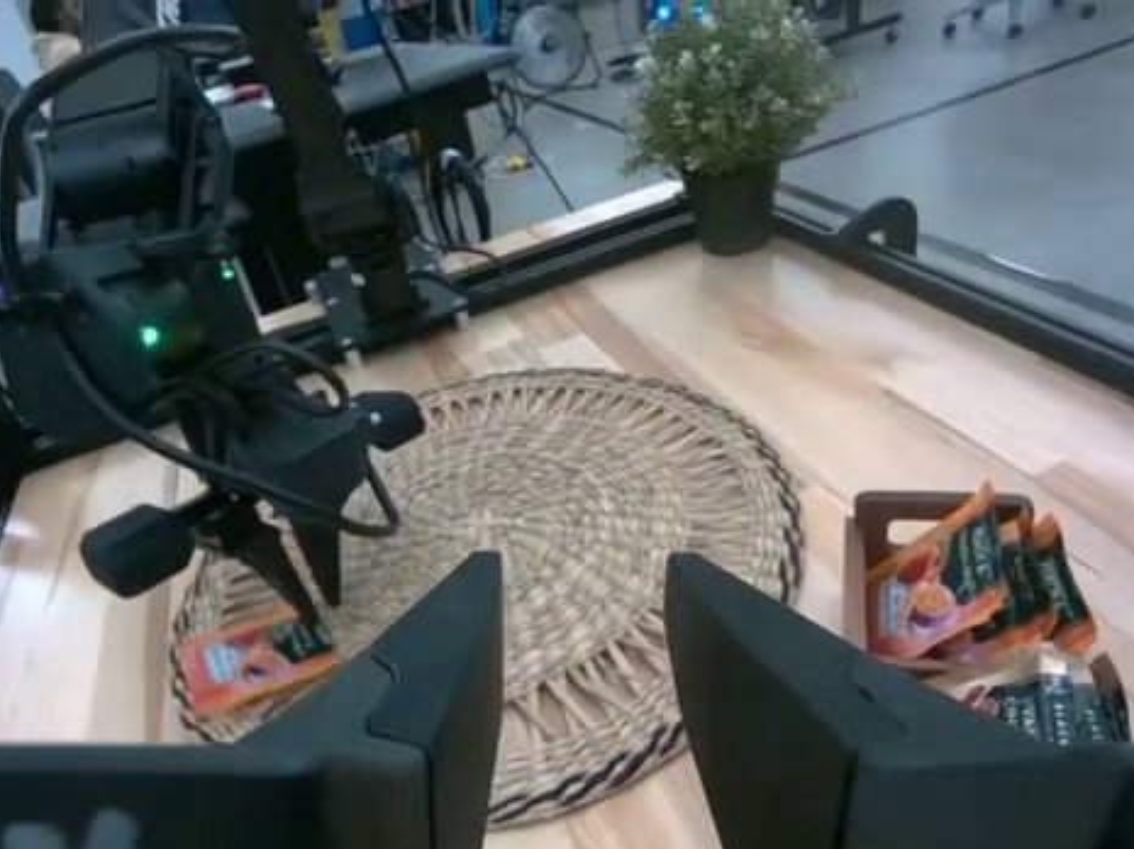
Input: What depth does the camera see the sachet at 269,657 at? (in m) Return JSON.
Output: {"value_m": 0.430}
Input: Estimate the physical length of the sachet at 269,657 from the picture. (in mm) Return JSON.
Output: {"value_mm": 78}
